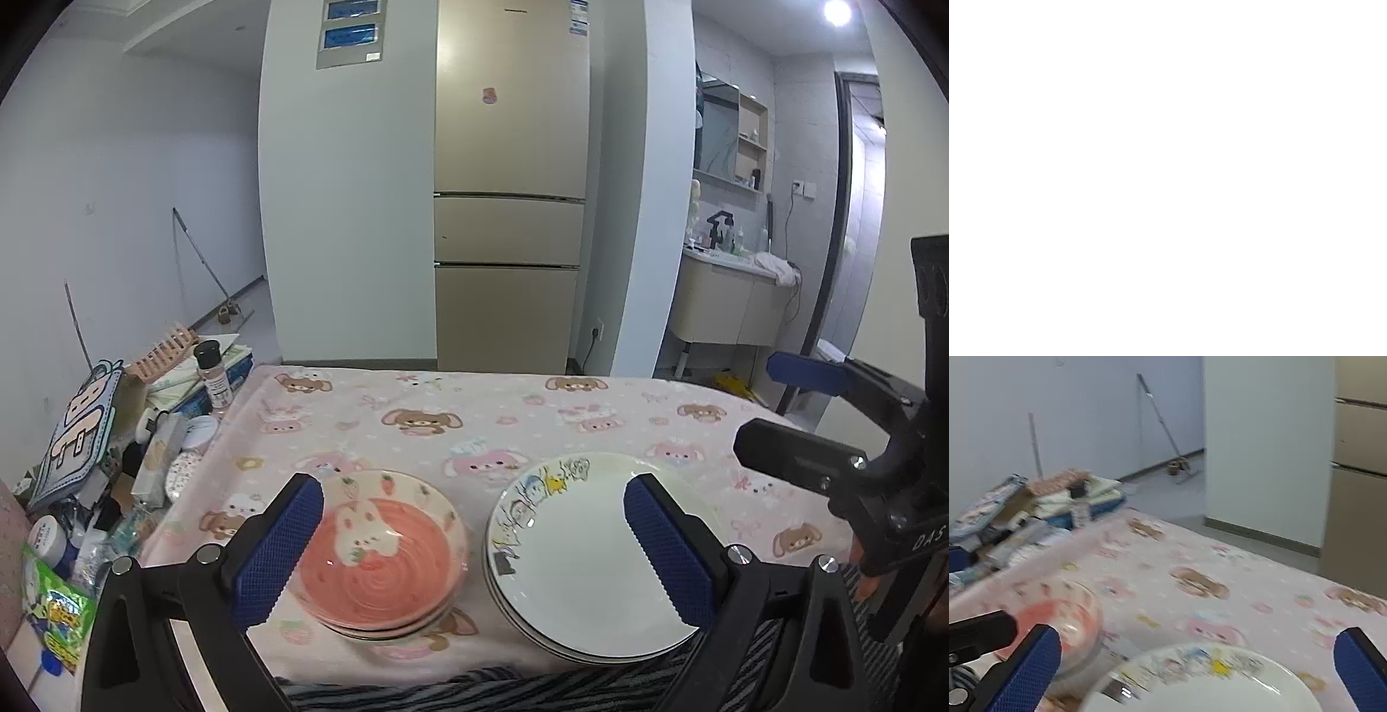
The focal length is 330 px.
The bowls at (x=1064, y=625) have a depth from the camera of fourteen inches.
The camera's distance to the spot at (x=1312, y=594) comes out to seventeen inches.
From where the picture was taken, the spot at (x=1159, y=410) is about one hundred twenty-nine inches away.
